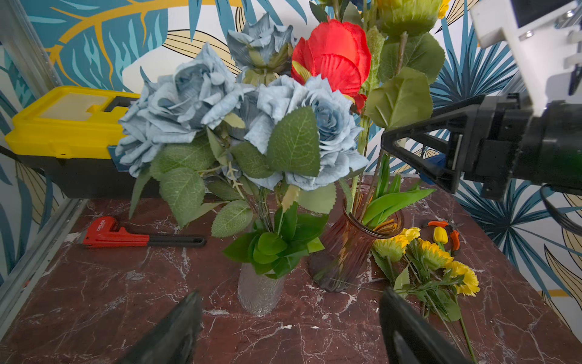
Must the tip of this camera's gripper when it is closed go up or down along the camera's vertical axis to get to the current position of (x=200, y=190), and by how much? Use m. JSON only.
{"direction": "up", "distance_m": 0.044}

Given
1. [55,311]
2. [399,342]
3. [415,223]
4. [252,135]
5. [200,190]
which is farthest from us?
[415,223]

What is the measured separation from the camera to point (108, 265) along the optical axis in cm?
38.1

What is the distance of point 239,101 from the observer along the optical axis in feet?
0.463

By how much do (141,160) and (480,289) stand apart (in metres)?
0.754

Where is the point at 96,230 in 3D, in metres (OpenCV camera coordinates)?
(-0.380, 0.090, 0.398)

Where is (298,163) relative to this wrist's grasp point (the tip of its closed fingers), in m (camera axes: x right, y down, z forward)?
(0.005, -0.061, 0.026)

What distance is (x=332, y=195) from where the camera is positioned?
0.142 m

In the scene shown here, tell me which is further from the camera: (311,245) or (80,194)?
(80,194)

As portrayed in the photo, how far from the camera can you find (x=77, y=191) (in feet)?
1.426

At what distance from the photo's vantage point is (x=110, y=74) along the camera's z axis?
0.446 m

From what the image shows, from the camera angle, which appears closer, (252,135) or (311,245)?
(252,135)

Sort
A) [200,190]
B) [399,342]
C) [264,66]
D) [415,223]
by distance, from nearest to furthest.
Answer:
1. [399,342]
2. [200,190]
3. [264,66]
4. [415,223]

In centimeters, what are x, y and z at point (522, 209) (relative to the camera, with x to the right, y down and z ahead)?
(70.5, 8.1, 61.7)

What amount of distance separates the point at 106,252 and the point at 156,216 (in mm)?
103

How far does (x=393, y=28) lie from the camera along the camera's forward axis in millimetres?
211

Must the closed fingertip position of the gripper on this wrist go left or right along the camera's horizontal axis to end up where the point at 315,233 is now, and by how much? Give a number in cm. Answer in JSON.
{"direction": "right", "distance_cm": 3.1}

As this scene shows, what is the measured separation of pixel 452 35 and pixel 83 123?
838mm

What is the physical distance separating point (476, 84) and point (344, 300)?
0.718 metres

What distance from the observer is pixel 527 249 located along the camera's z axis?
1.984ft

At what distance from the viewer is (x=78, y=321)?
0.320 meters

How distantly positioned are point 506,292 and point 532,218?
0.776 feet

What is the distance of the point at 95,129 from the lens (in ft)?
1.170

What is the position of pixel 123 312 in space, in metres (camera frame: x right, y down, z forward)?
(-0.279, 0.205, 0.339)

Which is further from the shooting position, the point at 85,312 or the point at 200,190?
the point at 85,312

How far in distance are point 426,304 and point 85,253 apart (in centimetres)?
70.2

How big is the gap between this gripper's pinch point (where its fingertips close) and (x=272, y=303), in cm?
30.8
